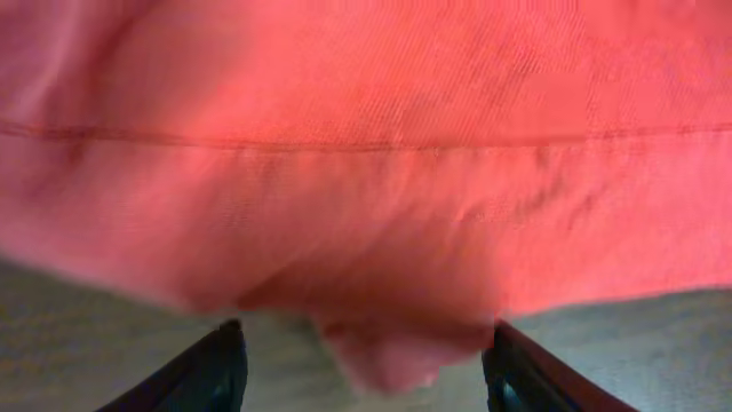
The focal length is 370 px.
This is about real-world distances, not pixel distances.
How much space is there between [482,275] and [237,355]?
7.3cm

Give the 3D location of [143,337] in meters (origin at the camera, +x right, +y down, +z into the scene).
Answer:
(-0.072, 0.042, 0.118)

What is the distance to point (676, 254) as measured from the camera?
0.120m

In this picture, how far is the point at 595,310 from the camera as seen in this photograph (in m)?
0.120

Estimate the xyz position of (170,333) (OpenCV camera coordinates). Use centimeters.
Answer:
(-6.3, 4.1, 11.9)

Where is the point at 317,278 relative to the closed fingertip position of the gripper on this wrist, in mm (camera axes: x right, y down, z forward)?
(-14, -12, 18)

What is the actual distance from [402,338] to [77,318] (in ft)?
0.344

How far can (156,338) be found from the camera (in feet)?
0.389

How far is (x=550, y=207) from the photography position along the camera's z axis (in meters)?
0.117

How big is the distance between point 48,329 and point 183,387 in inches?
3.54

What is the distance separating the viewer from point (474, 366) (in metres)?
0.117

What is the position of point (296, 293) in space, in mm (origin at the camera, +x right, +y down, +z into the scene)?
(-22, 27, 114)

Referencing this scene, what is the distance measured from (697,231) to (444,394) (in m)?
0.098

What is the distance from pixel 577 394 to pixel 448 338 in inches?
2.31

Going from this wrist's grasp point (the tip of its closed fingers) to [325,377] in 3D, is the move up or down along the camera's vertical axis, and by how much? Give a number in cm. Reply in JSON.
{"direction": "down", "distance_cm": 2.0}

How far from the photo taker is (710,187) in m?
0.122

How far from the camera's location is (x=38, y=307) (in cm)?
11.9

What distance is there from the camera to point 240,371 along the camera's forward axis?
9.2cm

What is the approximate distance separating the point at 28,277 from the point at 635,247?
197 mm

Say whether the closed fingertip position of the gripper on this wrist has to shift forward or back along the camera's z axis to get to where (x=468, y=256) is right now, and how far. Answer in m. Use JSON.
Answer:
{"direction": "forward", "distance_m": 0.020}

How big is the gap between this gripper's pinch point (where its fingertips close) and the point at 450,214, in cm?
4.6

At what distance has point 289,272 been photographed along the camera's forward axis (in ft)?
0.371
